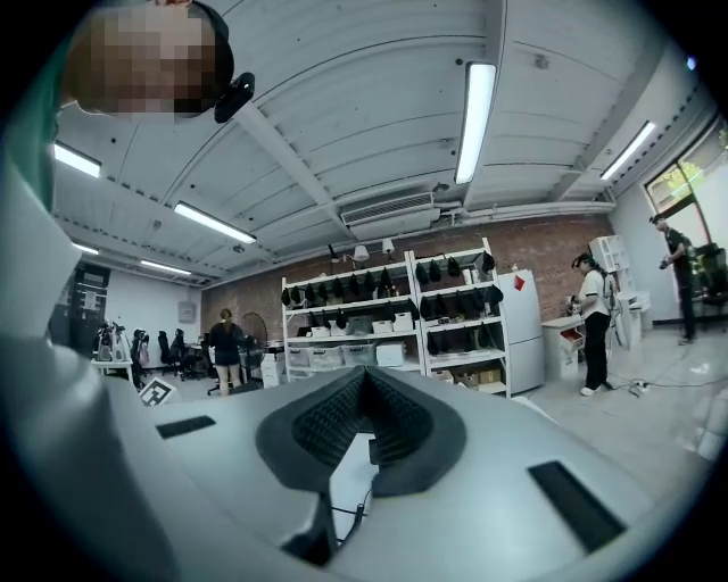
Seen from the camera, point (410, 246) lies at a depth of 300.0 centimeters.
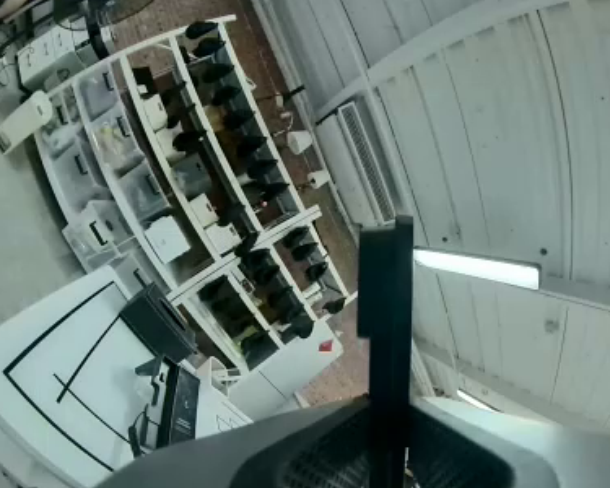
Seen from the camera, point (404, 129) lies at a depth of 218.2 centimeters.
